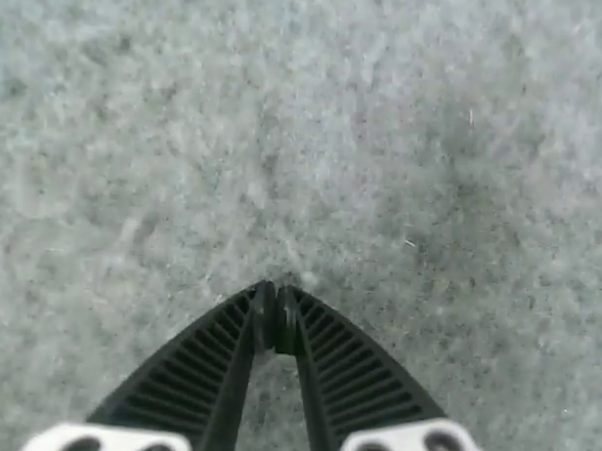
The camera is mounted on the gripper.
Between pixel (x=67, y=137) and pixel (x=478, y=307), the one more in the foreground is pixel (x=67, y=137).
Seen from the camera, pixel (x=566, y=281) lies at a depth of fifteen centimetres.
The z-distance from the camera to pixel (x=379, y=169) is fourteen centimetres.
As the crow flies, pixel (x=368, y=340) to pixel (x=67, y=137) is ten centimetres.
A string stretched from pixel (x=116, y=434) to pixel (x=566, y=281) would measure fifteen centimetres.
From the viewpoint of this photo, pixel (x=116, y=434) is seven centimetres away.
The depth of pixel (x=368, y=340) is ten centimetres.
